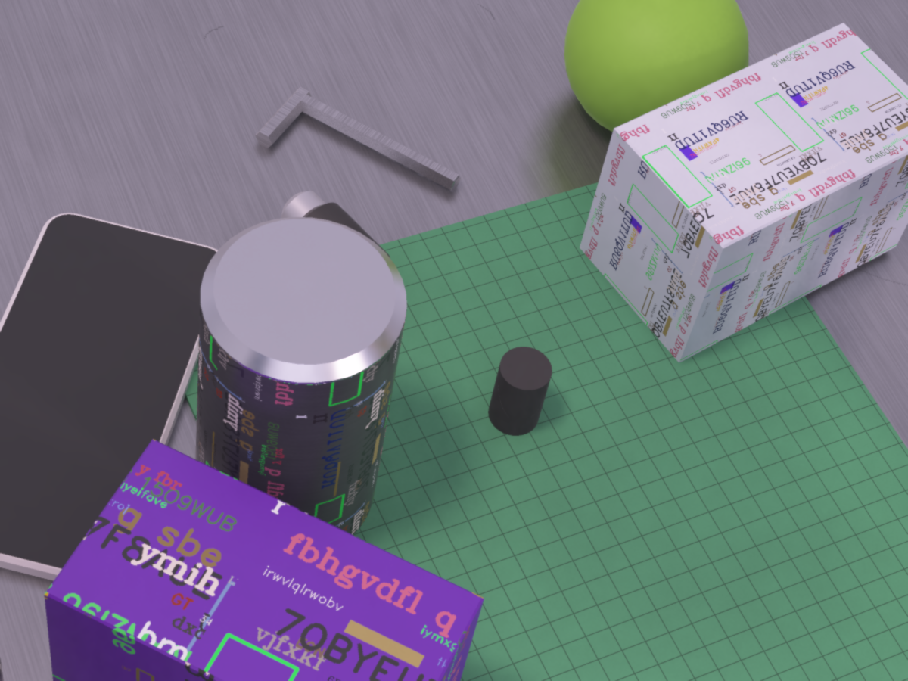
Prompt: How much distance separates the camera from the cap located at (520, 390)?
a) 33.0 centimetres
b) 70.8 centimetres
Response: b)

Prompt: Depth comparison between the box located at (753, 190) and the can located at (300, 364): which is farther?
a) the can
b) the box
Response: b)

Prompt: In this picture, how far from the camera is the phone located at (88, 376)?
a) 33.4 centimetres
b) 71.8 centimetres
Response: b)

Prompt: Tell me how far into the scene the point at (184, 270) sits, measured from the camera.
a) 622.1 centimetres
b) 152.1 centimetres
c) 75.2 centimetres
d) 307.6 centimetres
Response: c)

